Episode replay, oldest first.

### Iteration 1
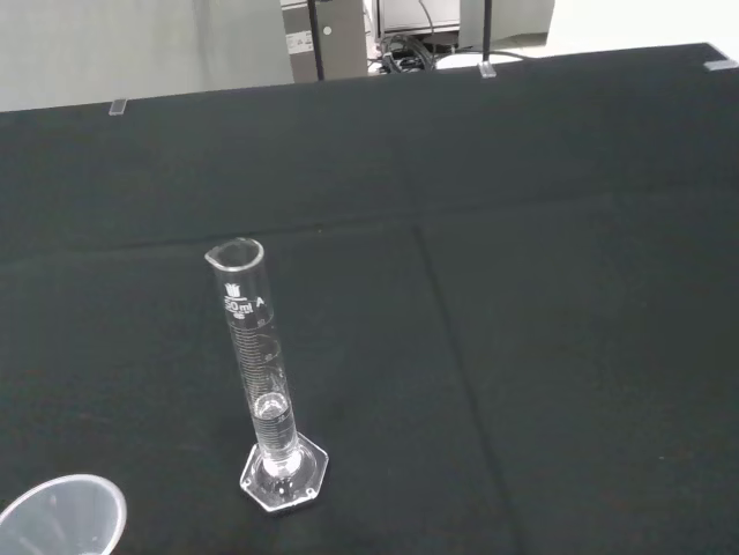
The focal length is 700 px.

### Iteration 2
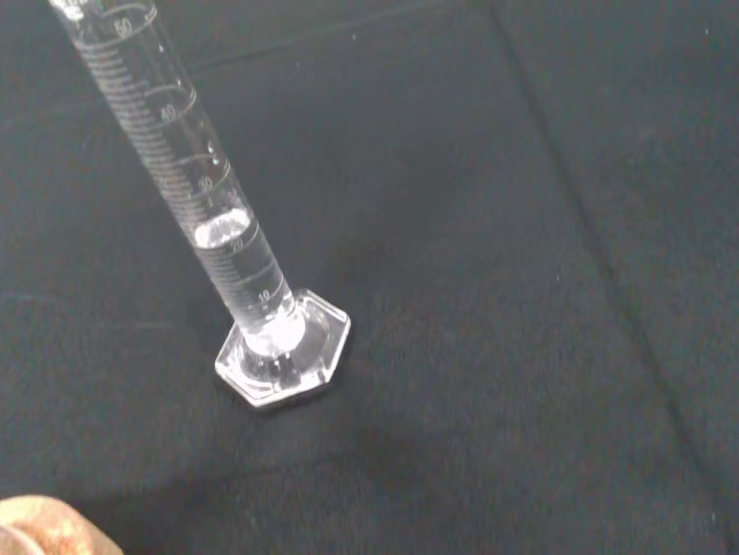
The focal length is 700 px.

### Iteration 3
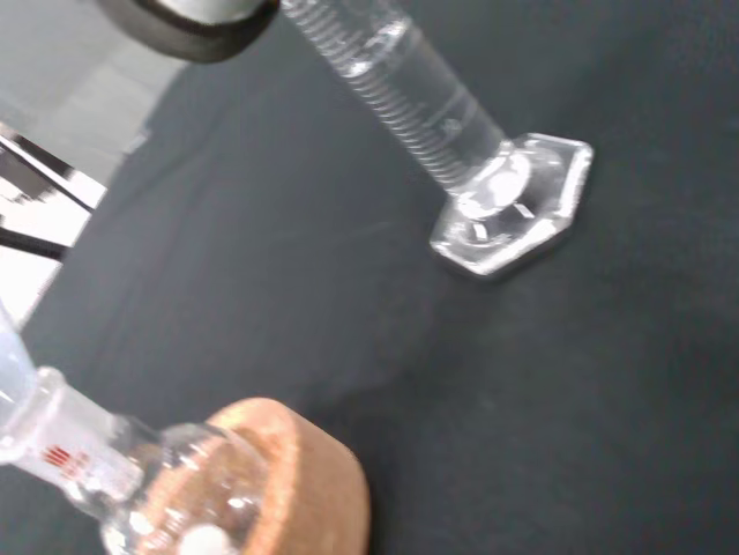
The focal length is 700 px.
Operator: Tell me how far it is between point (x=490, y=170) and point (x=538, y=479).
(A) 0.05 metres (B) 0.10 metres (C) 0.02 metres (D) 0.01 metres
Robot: B
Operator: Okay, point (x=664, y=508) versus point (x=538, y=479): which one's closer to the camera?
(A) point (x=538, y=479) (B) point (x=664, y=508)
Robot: B
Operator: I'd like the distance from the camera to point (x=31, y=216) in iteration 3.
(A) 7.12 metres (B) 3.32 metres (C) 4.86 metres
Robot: C
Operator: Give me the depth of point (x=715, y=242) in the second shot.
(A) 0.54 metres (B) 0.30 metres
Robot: B
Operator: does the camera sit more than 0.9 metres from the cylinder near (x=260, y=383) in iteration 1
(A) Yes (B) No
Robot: B
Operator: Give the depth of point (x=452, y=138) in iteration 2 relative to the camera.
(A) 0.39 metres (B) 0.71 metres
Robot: A
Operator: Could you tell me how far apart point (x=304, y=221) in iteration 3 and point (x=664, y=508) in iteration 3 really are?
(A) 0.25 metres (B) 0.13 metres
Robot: A
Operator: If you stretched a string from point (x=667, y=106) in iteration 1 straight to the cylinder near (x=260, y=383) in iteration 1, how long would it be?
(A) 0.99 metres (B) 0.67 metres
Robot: B
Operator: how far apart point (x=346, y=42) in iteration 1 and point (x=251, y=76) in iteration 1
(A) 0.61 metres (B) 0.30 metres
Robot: A
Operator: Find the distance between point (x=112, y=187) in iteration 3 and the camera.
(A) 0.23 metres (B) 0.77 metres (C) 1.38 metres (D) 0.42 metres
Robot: B
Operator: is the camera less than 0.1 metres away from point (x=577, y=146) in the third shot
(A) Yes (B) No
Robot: B
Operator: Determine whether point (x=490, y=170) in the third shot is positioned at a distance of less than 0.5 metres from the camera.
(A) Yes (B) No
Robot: A
